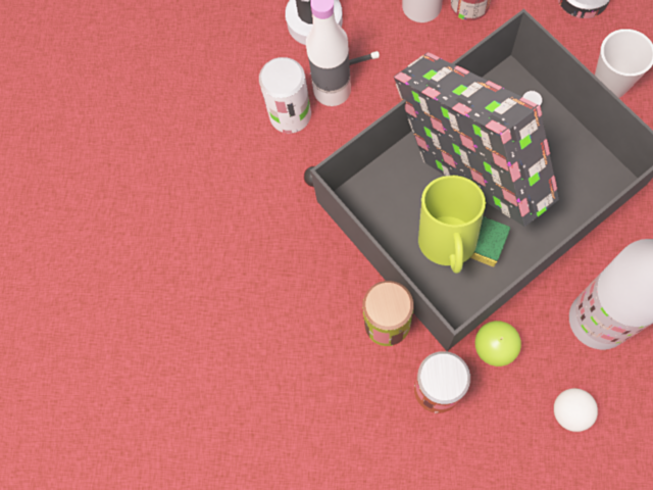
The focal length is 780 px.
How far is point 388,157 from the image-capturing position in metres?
1.208

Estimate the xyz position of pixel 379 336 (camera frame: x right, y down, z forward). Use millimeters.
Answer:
(72, 124, 1060)

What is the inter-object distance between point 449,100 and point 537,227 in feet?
0.879

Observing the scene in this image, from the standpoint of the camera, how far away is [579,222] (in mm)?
1156

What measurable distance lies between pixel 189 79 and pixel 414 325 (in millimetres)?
542

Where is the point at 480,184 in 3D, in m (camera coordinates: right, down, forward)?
(0.212, -0.084, 1.073)

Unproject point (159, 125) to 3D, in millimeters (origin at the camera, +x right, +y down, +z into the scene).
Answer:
(-266, -191, 1255)

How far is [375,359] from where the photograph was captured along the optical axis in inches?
43.92

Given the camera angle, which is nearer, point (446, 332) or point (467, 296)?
point (446, 332)

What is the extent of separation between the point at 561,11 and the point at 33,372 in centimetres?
99.6

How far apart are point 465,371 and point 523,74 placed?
1.706 feet

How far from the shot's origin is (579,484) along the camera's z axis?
3.430 feet

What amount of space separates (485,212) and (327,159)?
10.30 inches

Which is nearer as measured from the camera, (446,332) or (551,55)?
(446,332)

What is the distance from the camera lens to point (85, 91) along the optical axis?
128.2cm

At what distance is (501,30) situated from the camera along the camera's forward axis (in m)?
1.136

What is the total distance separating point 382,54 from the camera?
1.268 metres

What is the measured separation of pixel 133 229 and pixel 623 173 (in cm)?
75.1

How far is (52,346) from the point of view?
3.784 feet

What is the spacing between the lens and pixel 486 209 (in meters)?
1.171
